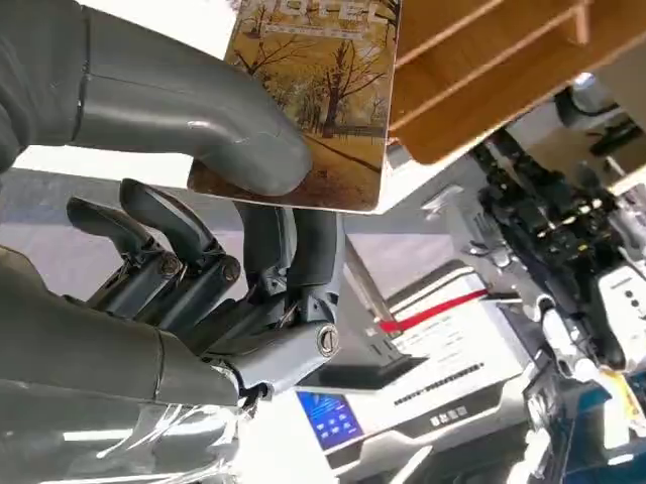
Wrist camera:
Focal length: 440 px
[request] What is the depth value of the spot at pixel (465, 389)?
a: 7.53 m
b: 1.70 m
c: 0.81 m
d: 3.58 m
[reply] a
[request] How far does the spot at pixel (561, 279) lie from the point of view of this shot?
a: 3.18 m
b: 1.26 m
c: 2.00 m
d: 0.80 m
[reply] c
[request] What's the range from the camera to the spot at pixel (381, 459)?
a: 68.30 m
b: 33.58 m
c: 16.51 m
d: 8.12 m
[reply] d
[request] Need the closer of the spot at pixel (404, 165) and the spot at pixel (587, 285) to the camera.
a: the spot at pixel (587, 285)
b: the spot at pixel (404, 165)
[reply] b
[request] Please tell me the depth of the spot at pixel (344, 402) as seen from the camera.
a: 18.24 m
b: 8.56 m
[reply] b
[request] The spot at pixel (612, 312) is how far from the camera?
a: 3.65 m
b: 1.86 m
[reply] b
